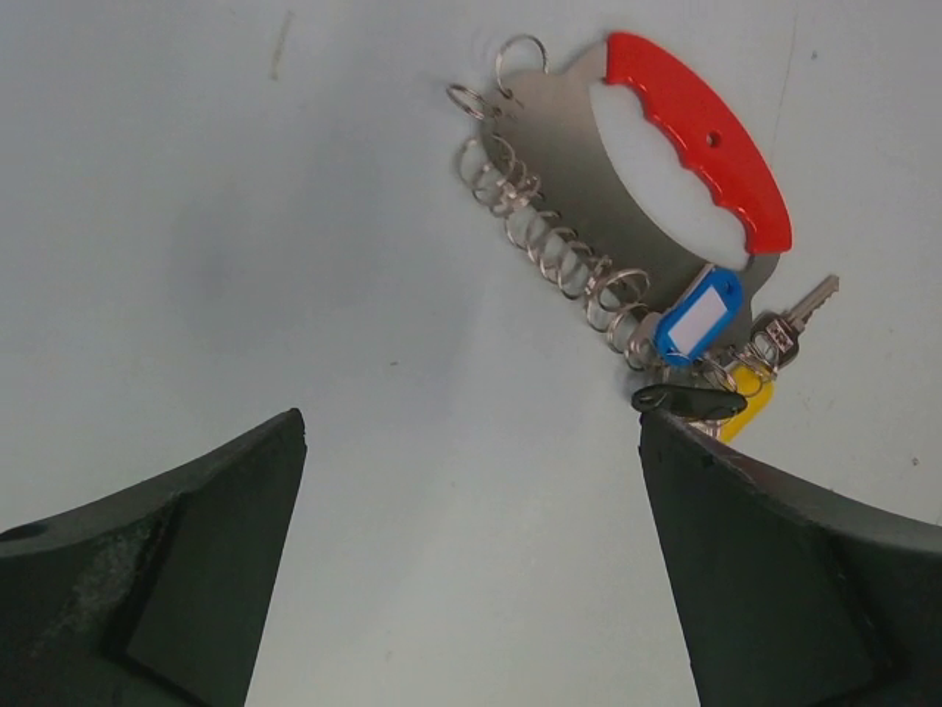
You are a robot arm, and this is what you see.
Determine whether the yellow tag at [757, 394] lies to the right or left of the gripper in image coordinates. Format: JSON
Answer:
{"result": "right"}
Which of the two, the silver key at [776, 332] or the blue tag at [692, 324], is closer to the gripper's fingertips right now? Format: JSON
Answer:
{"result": "blue tag"}
